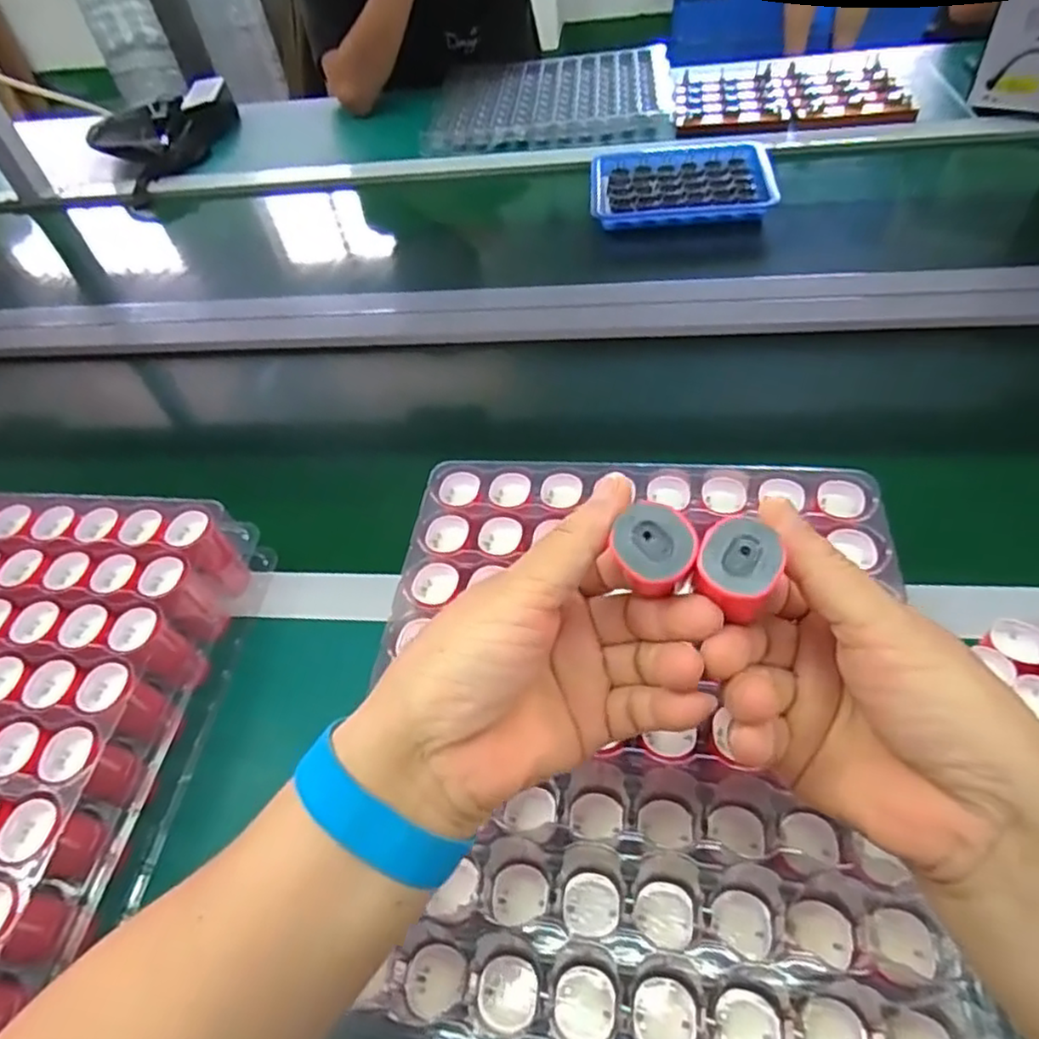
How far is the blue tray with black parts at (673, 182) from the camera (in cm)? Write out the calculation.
Endpoints: (590, 193), (774, 178)
Real size ≈ 23.1 cm
Size in the image = sqrt((774 - 590)^2 + (193 - 178)^2) = 185 px
Focal length ≈ 680 px
Distance from the camera = focal length * real size / size in the image = 680 * 23.1 / 185 = 84.9 cm
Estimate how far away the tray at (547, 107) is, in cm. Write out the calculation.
Endpoints: (431, 115), (672, 91)
Real size ≈ 37.6 cm
Size in the image = sqrt((672 - 431)^2 + (115 - 91)^2) = 242 px
Distance from the camera = focal length * real size / size in the image = 680 * 37.6 / 242 = 105.7 cm
